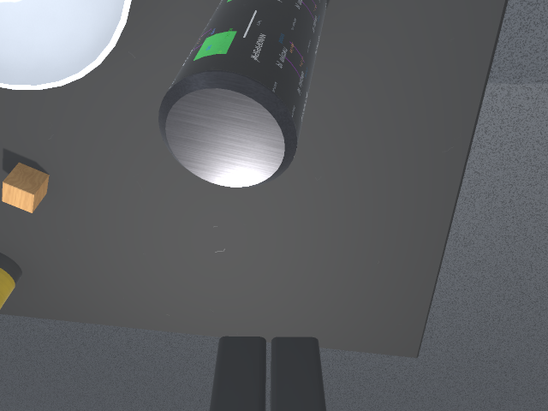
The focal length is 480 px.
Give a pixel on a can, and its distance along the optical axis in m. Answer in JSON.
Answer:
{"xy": [244, 92], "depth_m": 0.161}

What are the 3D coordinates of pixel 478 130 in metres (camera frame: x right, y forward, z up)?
(0.455, 1.065, 0.167)

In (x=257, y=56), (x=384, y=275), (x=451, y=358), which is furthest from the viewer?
(x=451, y=358)

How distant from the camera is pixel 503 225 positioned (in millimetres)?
1252

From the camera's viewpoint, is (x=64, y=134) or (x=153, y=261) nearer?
(x=64, y=134)

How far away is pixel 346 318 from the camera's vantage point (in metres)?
0.487

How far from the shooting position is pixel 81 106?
1.143 feet

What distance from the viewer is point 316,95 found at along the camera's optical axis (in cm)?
31.0

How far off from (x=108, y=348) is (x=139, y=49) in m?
2.110

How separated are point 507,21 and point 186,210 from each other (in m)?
0.784

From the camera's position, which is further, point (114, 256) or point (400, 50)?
point (114, 256)

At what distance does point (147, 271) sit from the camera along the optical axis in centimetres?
48.5

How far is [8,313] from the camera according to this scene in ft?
1.980

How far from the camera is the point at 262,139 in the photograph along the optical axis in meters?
0.173

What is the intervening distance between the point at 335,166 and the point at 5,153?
272 mm

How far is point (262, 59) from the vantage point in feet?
0.562

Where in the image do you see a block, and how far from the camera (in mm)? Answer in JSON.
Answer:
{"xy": [25, 187], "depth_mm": 389}

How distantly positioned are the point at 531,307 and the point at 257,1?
1.552m

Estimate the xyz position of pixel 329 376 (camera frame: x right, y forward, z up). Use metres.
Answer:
(0.231, 2.003, -0.716)
